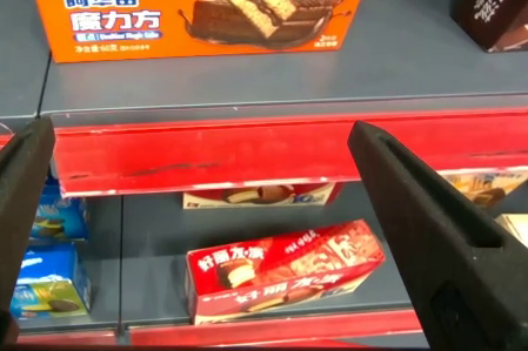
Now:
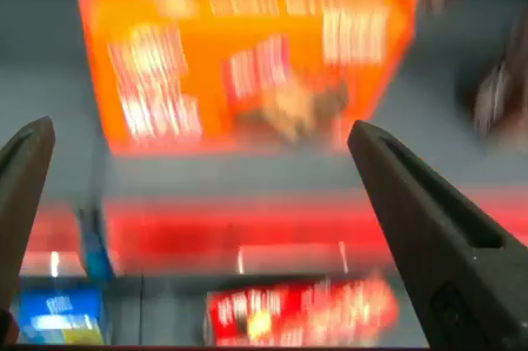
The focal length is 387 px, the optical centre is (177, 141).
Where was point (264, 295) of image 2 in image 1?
[246, 244]
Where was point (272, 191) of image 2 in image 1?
[246, 106]
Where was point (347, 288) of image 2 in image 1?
[333, 233]
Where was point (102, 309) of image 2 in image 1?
[78, 266]
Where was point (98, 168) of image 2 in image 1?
[43, 87]
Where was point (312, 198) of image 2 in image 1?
[292, 113]
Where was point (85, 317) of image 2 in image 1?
[57, 273]
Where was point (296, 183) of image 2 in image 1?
[274, 97]
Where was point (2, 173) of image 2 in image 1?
on the gripper
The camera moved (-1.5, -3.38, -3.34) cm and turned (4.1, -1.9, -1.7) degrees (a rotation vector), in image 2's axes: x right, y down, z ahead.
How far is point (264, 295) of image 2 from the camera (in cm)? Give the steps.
Match in image 1: (246, 244)
Lens distortion: small
With the camera's turn undone = (246, 244) rotated by (-4.1, 1.9, 1.7) degrees = (257, 277)
Disparity in y = 277 − 295 = -18 px
Pixels from centre = 277 − 141 = 136 px
Depth = (focal length × move down − pixels from centre × move ahead) / disparity = (387 × (-3.38) − 136 × (-3.34)) / (-18) = (-1308.06 − (-454.24)) / (-18) = -853.82 / (-18) = 47.4 cm
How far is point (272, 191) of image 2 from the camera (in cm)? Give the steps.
Match in image 1: (246, 106)
Lens distortion: small
With the camera's turn undone = (246, 106) rotated by (-4.1, 1.9, 1.7) degrees = (260, 136)
Disparity in y = 136 − 191 = -55 px
Pixels from centre = 136 − 141 = -5 px
Depth = (focal length × move down − pixels from centre × move ahead) / disparity = (387 × (-3.38) − (-5) × (-3.34)) / (-55) = (-1308.06 − 16.7) / (-55) = -1324.76 / (-55) = 24.1 cm
